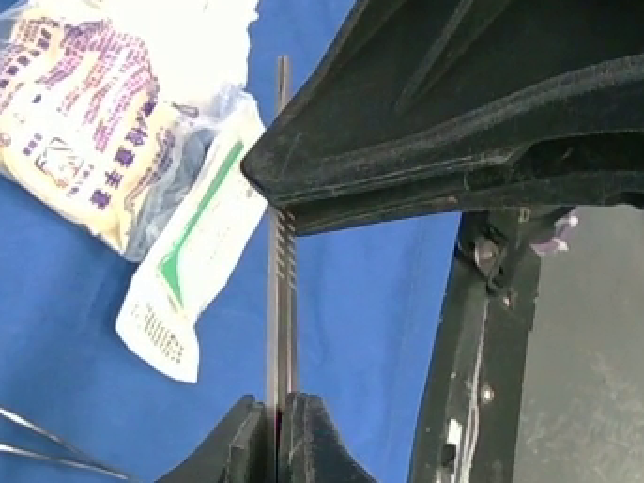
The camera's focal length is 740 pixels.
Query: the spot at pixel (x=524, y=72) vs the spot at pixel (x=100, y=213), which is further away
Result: The spot at pixel (x=100, y=213).
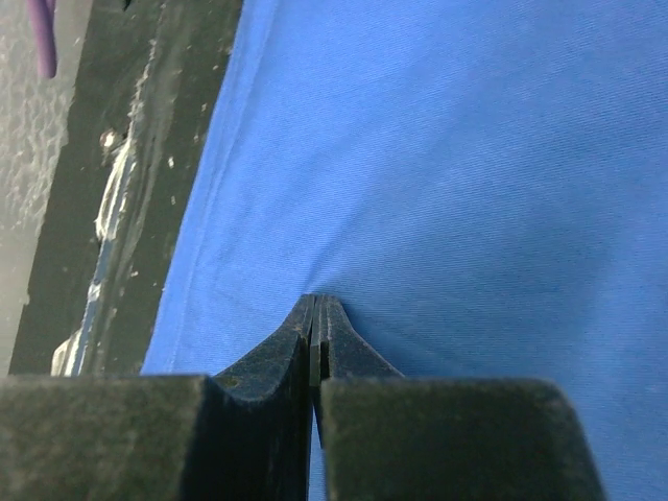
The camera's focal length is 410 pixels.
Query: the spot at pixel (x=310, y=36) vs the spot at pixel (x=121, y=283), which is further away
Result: The spot at pixel (x=121, y=283).
